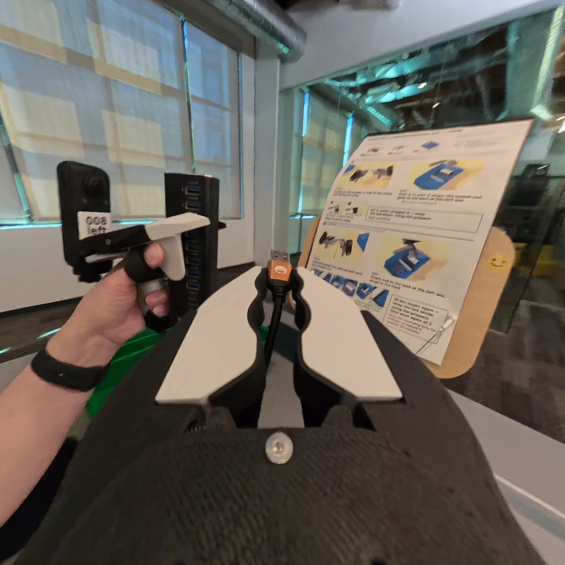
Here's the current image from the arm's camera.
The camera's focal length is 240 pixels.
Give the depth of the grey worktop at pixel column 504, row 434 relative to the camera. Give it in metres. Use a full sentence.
From where the picture was taken, the grey worktop at pixel column 504, row 434 is about 0.406 m away.
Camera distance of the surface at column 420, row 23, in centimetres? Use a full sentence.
In this image, the depth of the surface at column 420, row 23 is roughly 201.7 cm.
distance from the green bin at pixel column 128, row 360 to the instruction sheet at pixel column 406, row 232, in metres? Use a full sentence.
The real-world distance between the green bin at pixel column 128, row 360 and the instruction sheet at pixel column 406, row 232 is approximately 0.573 m.
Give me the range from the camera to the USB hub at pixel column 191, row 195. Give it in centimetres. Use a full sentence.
Seen from the camera, the USB hub at pixel column 191, row 195 lies at a depth of 22.7 cm.
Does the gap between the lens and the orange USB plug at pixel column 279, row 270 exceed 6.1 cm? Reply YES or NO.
YES
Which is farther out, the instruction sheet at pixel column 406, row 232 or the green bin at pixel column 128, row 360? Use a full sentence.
As for the instruction sheet at pixel column 406, row 232 and the green bin at pixel column 128, row 360, the farther away is the green bin.
